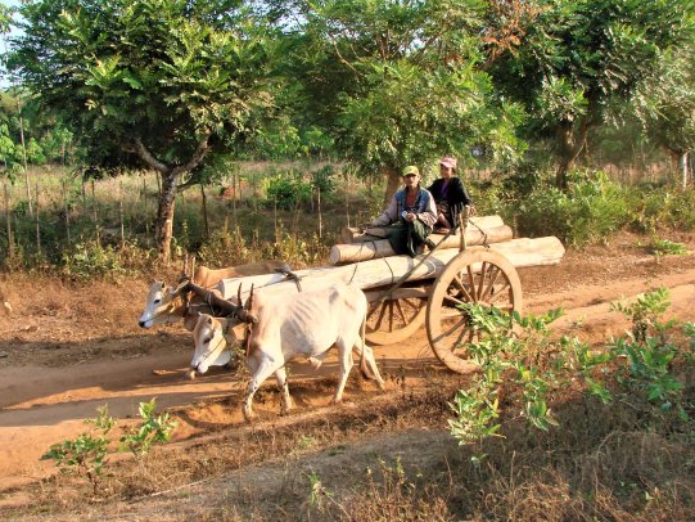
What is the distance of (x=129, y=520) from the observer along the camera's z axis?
4.65 m

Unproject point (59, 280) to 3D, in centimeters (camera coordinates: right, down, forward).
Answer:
(-436, 30, 1063)

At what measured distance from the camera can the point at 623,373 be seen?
557cm

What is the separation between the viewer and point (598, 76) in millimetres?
13254

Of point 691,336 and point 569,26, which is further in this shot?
point 569,26

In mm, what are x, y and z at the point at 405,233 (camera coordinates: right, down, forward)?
(652, -312, 7826)

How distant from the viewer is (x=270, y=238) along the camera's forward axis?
13.1m

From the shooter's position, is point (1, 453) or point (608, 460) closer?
point (608, 460)

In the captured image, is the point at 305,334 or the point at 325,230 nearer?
the point at 305,334

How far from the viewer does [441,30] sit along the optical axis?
35.4 feet

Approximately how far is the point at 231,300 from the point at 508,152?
21.5 ft

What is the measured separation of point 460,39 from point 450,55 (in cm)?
39

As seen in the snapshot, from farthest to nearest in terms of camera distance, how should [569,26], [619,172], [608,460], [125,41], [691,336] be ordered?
[619,172], [569,26], [125,41], [691,336], [608,460]

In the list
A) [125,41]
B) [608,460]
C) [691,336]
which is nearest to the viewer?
[608,460]

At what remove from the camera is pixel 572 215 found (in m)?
13.3

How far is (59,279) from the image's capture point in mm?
10660

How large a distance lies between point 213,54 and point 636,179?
12.2 m

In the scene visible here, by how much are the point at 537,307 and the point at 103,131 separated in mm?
6965

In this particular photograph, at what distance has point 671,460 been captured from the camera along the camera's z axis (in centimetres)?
448

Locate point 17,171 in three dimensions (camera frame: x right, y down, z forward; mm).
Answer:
(-6847, -1853, 14551)

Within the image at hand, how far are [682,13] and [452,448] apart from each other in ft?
37.1

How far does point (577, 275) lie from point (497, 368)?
23.8 ft

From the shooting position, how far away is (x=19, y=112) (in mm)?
12792
